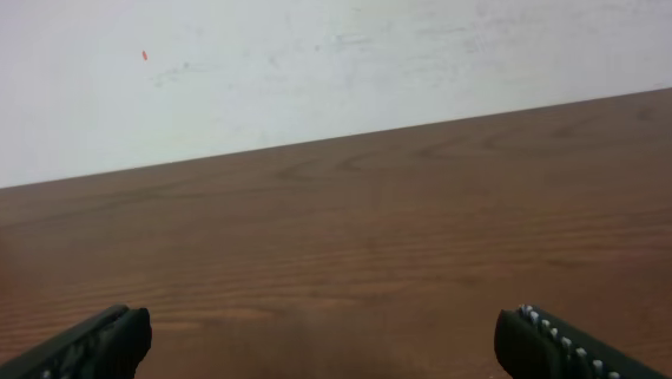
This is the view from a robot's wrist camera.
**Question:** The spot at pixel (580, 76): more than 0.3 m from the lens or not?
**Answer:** yes

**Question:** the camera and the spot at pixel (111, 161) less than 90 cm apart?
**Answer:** yes

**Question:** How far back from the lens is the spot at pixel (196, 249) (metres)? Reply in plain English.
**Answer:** The distance from the camera to the spot at pixel (196, 249) is 0.407 m.

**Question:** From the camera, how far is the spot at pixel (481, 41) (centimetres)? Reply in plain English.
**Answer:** From where the picture was taken, the spot at pixel (481, 41) is about 58.0 cm away.

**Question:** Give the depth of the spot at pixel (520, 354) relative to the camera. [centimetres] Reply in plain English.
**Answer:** From where the picture was taken, the spot at pixel (520, 354) is about 9.1 cm away.

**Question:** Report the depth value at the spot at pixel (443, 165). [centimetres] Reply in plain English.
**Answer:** Measured from the camera, the spot at pixel (443, 165) is 50.3 cm away.

